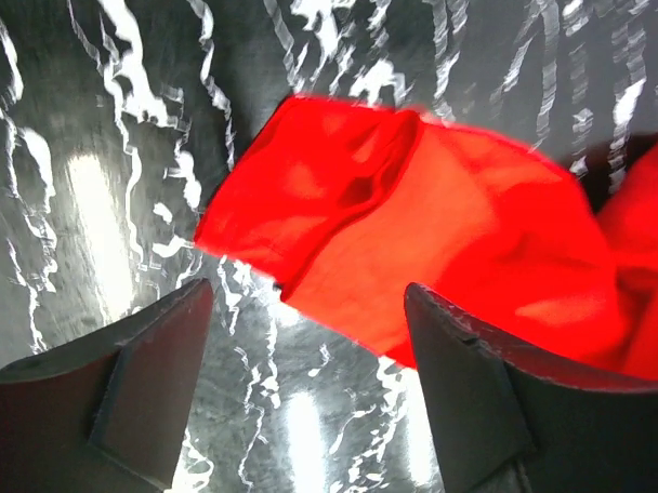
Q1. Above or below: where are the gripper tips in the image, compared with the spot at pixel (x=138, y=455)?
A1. above

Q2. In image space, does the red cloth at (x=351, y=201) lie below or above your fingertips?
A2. above

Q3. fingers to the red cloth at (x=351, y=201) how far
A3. 111 mm

